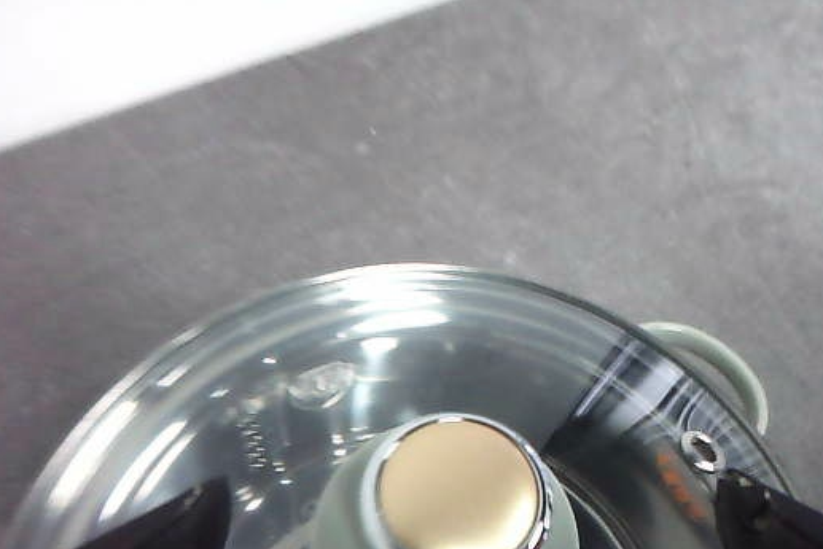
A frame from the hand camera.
Q1. How big is the gap between the gripper tips and the lid at pixel (300, 381)?
A1. 0.149 m.

